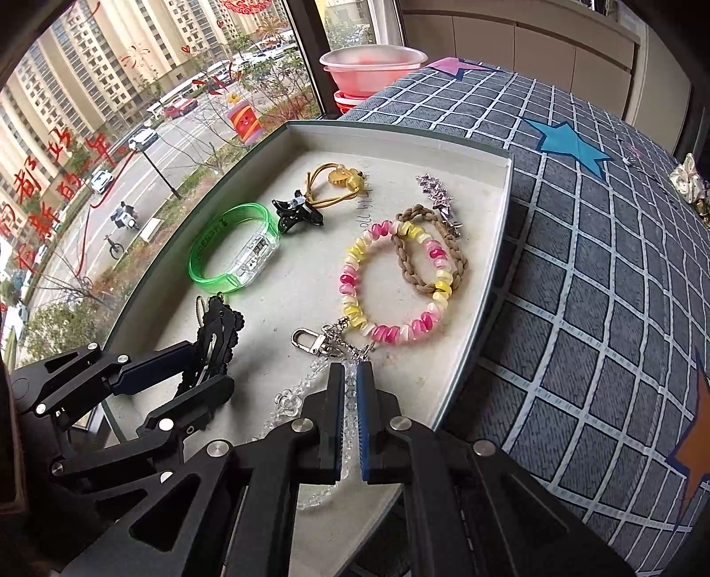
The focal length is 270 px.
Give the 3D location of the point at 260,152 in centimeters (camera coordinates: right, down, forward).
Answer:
(-8.0, -13.8, 21.2)

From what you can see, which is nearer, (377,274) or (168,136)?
(377,274)

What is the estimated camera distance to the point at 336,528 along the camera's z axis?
3.93 inches

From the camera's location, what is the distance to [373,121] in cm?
25.1

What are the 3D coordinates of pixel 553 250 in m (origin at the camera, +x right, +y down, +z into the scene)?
(0.138, -0.035, 0.142)

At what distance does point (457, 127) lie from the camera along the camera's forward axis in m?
0.219

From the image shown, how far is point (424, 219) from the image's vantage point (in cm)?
16.7

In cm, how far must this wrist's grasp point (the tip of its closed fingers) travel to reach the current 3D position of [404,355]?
3.0

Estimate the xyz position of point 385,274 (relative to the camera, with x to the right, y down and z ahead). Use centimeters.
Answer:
(2.2, -1.7, 15.6)

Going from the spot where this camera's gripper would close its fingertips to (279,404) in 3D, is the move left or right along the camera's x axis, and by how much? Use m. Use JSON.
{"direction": "left", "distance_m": 0.036}

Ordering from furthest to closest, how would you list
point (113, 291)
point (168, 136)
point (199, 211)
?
point (113, 291) > point (168, 136) > point (199, 211)

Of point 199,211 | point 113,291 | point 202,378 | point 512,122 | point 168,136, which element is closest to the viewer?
point 202,378

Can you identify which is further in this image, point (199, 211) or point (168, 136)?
point (168, 136)

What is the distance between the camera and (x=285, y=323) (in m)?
0.154

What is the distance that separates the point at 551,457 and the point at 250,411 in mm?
164

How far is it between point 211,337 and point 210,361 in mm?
14

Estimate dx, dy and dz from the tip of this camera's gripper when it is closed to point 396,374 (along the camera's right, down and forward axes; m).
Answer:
(0.023, -0.001, 0.001)

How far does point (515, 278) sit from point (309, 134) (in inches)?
8.27

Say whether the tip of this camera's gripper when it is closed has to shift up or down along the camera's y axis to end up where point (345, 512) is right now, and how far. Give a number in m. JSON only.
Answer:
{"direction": "down", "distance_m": 0.065}

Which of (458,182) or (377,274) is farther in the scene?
(458,182)

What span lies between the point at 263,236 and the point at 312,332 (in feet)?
0.241

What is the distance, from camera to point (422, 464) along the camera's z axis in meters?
0.061

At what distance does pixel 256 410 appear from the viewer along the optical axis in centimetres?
13.5

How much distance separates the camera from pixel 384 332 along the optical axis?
0.439 feet

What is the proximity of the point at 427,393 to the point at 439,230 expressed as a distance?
0.098 meters

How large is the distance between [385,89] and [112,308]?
1032 mm

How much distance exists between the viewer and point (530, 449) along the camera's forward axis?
99 mm
